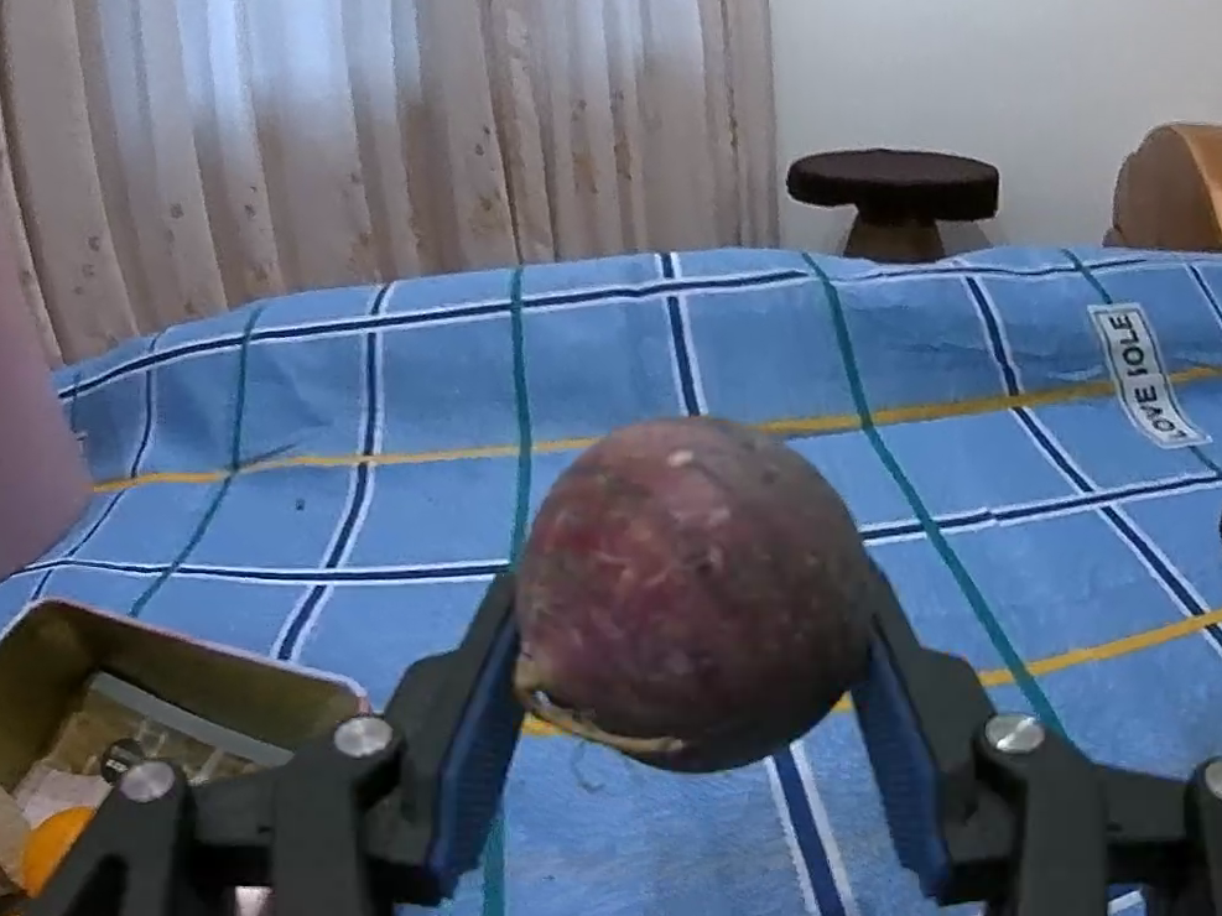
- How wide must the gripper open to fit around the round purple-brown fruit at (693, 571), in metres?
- Somewhere near 0.047 m.
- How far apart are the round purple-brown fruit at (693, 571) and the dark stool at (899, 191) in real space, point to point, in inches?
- Roughly 78.2 in.
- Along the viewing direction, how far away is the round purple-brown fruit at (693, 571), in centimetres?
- I'd estimate 8.4 cm.
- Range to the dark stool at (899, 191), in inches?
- About 74.9 in.
